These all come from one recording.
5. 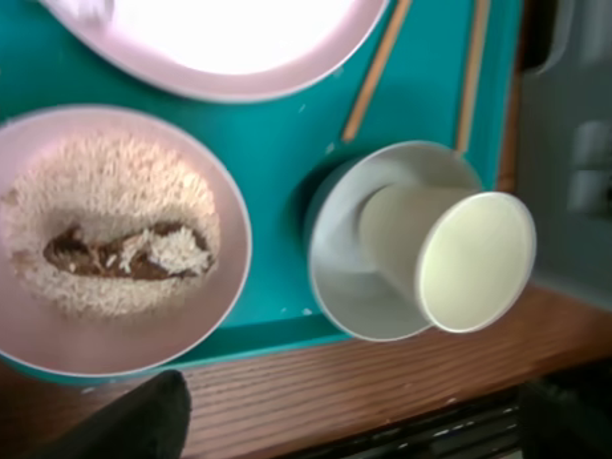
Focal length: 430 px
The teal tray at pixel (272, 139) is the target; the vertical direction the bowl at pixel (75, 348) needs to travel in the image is up.
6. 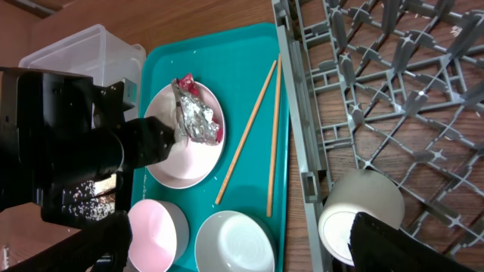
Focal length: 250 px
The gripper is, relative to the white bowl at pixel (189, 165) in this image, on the right.
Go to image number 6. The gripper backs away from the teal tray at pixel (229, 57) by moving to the right.
